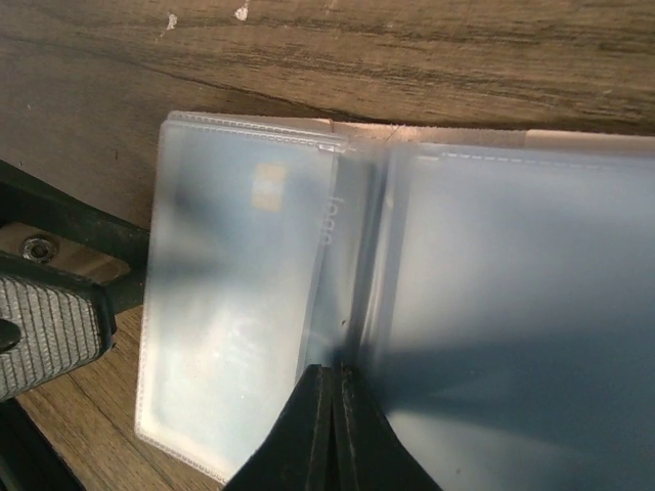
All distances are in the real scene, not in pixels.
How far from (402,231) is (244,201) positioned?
0.045 metres

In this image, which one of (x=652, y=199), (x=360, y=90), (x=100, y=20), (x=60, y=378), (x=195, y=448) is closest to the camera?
(x=652, y=199)

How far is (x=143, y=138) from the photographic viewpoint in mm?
143

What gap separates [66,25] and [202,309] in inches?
5.79

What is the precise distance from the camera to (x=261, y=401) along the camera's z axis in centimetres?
10.8

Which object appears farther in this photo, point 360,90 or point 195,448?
point 195,448

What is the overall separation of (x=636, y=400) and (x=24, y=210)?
156 mm

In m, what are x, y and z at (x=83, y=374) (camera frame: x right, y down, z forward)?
(-0.106, 0.057, 0.173)

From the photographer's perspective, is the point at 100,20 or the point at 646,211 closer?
the point at 646,211

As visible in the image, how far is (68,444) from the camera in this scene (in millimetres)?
183

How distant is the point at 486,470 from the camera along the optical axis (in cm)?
8.0

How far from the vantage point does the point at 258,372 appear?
10.8 cm

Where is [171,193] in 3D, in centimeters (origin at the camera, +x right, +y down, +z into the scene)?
(-4.8, -1.6, 12.4)

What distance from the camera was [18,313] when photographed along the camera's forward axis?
7.7 centimetres

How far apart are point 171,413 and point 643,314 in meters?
0.126

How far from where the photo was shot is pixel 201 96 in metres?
0.126

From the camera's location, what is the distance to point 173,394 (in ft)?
0.410

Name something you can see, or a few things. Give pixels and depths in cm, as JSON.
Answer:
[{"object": "chip", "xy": [269, 187], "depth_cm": 10.2}]
